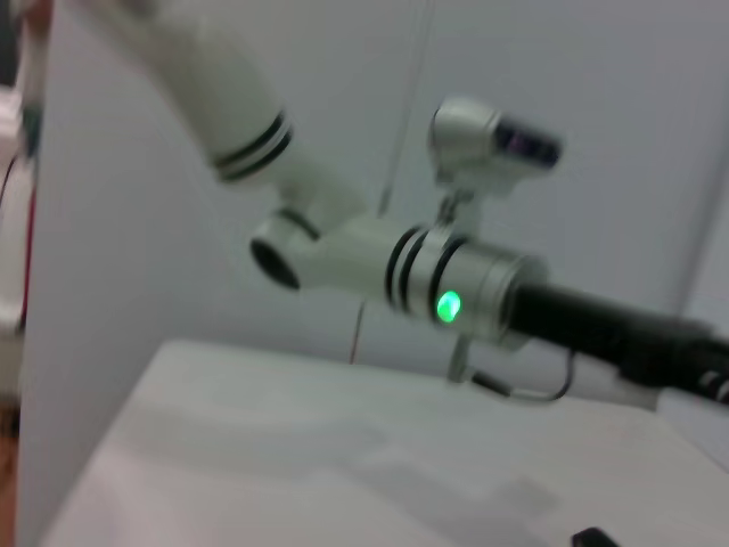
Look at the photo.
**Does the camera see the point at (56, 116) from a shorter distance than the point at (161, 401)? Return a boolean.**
False

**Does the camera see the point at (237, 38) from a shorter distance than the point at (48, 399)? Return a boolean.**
True

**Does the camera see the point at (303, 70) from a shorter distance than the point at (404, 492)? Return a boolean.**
False

